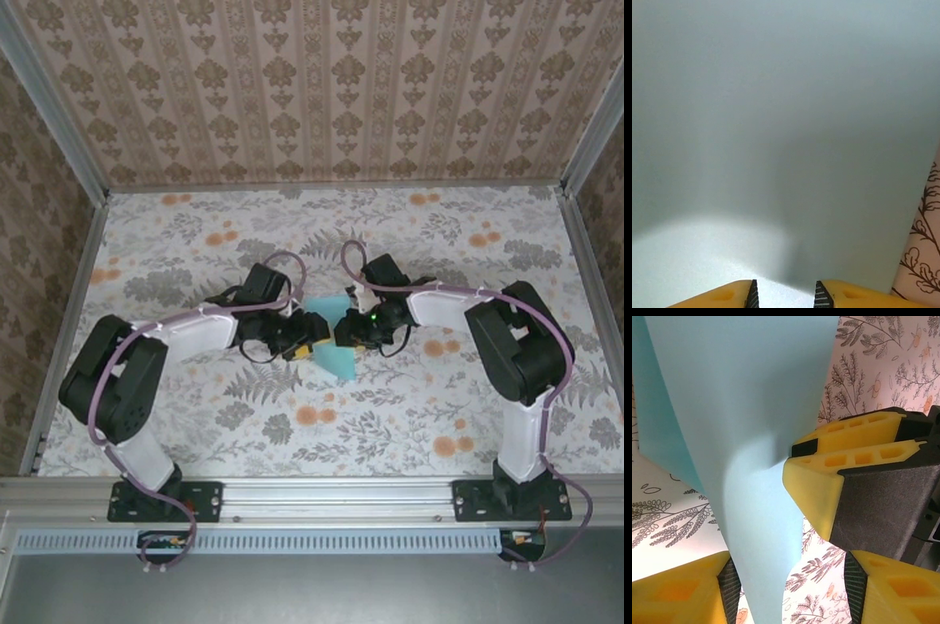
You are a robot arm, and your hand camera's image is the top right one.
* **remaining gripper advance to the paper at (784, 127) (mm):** 11
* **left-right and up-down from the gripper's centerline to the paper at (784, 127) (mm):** left 2 and up 48
